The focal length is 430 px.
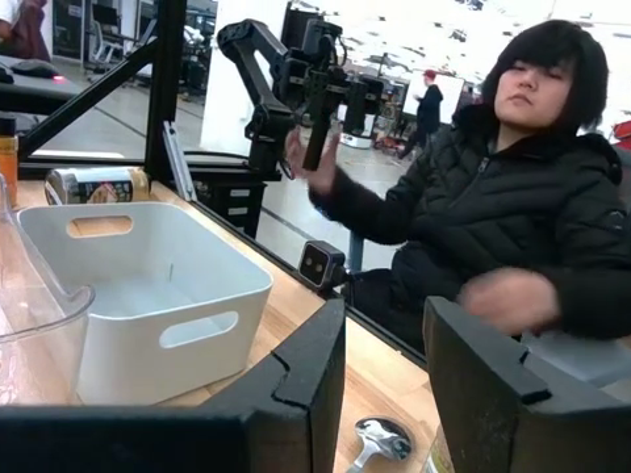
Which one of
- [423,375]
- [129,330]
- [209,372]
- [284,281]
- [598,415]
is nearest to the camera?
[598,415]

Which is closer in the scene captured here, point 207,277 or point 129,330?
point 129,330

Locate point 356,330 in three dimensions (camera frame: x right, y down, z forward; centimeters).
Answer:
(4.5, 10.1, 45.6)

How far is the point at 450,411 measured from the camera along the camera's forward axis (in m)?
0.083

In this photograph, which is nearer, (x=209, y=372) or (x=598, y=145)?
(x=209, y=372)

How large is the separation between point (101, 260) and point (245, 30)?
2.222 feet

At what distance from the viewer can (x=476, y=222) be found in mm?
594

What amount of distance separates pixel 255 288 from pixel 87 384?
0.443 ft

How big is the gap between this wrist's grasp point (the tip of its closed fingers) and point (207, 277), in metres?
0.341

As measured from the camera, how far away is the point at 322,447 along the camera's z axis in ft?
0.239

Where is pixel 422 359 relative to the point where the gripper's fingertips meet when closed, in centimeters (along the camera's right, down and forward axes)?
(9.3, 10.8, 32.6)

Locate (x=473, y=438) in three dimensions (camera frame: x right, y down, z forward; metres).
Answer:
(0.027, 0.035, 0.071)

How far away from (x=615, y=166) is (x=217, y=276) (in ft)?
1.765

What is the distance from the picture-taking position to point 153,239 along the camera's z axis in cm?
46.2

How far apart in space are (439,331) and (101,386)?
0.265 meters

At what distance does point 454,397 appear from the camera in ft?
0.263

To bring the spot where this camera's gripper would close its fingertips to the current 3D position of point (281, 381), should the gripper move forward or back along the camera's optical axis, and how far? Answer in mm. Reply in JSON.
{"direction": "back", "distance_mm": 43}

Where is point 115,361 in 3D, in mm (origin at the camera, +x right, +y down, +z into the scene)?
(-122, 77, 268)

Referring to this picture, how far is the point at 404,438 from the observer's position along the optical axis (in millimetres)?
318

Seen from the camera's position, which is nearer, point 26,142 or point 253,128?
point 26,142

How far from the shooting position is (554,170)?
56.3 cm

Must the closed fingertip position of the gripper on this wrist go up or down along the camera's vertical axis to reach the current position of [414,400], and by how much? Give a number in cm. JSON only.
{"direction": "down", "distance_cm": 12.6}

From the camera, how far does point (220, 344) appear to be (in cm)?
31.8

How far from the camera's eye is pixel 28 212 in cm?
37.7

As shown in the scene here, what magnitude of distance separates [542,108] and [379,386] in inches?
18.01

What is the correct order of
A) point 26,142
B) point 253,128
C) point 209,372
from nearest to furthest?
point 209,372, point 26,142, point 253,128
